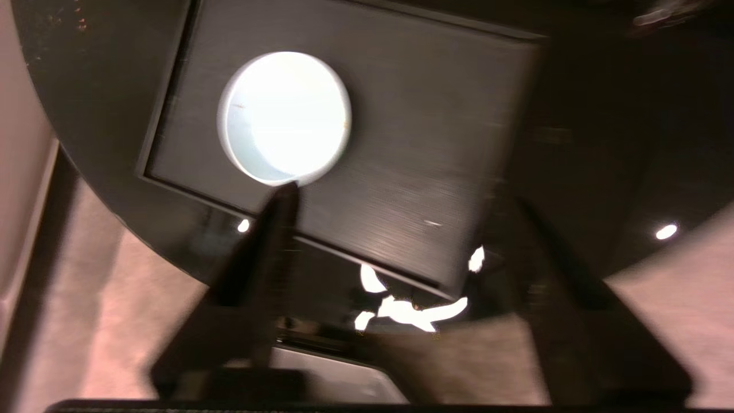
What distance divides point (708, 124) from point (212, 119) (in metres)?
0.475

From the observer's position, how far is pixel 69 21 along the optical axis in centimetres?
47.0

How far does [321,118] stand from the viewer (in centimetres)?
37.9

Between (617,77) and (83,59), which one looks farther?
(83,59)

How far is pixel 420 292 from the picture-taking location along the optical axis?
1.202 ft

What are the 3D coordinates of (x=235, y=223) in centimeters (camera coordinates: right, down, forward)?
(-14.5, 1.6, 40.7)

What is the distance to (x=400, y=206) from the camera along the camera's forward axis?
1.200 ft

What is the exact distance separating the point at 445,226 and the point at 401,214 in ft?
0.144

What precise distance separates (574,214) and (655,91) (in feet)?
0.422

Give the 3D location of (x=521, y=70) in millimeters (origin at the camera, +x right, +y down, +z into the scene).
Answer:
(145, -132, 349)

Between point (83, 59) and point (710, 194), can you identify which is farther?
point (83, 59)

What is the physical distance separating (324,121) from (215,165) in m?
0.131

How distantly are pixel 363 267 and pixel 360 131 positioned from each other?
0.138 meters

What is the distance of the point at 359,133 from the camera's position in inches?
14.79

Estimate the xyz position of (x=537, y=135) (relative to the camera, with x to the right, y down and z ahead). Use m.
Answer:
(0.159, -0.070, 0.348)

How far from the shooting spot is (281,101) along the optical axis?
1.271 ft

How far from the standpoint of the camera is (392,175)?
367 mm

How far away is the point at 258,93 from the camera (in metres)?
0.391

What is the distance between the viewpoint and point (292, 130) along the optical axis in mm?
386

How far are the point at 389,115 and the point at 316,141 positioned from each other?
7.9cm

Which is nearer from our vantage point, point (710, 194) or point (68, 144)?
point (710, 194)
